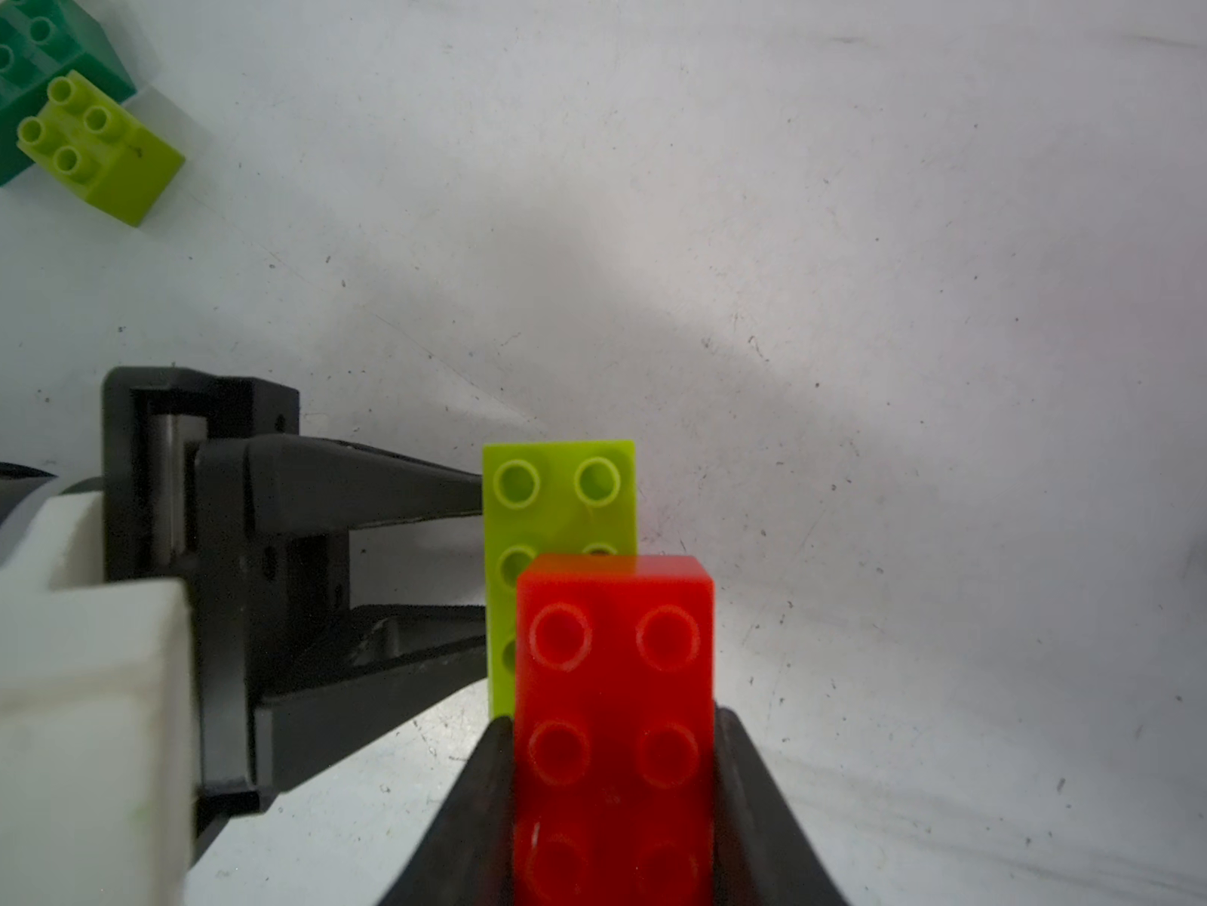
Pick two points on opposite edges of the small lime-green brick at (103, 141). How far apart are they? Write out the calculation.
True span ~ 3.1 cm
Edges: (67, 187), (127, 112)
Span in pixels = sqrt((127 - 67)**2 + (187 - 112)**2) = 96 px
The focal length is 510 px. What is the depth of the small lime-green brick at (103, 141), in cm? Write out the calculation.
Depth = focal length * true span / span in pixels = 510 * 3.1 / 96 = 16.5 cm
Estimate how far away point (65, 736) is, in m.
0.063
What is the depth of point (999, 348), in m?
0.184
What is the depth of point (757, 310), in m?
0.186
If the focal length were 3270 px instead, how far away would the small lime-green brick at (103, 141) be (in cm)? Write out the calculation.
Depth = focal length * true span / span in pixels = 3270 * 3.1 / 96 = 105.6 cm
